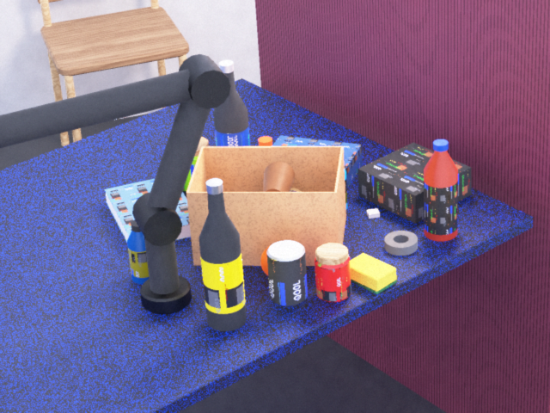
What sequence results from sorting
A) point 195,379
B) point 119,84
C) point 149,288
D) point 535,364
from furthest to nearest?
point 119,84
point 535,364
point 149,288
point 195,379

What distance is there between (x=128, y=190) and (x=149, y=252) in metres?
0.45

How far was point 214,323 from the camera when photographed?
8.778ft

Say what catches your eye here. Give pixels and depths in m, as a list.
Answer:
- cup (278,177): 2.882 m
- can (287,273): 2.694 m

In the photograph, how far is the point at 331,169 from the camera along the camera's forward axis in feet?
9.74

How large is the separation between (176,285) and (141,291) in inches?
2.83

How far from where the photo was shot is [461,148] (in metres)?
3.19

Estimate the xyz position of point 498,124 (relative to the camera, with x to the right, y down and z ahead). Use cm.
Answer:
(48.5, -17.9, 306.6)

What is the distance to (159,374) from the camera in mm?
2568

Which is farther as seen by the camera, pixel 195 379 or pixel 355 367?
pixel 355 367

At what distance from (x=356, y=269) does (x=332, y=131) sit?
684 mm

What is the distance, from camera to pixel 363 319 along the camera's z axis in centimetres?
376.2

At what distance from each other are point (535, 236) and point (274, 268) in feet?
2.30

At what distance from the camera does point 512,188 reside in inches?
122.12

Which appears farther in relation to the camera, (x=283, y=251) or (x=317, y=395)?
(x=317, y=395)

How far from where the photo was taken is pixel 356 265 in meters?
2.79

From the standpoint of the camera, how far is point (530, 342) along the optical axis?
324.0 centimetres

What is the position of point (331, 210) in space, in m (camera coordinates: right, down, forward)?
(0.111, 0.008, 2.791)
